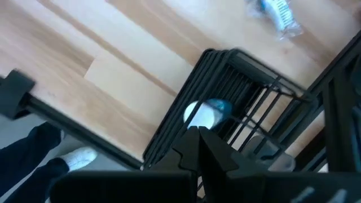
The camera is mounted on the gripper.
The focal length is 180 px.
the toothbrushing station seen at (226,96) z-depth: 21.7 centimetres
point (149,154) observed depth: 22.1 centimetres
distance the toothbrushing station seen at (226,96) to point (11,130): 140.5 centimetres
deeper object, point (181,144) vs point (212,40): point (212,40)
point (342,167) depth (from camera): 14.4 centimetres
line length point (212,40) to point (149,154): 15.3 centimetres
point (316,132) depth (from camera): 24.0 centimetres
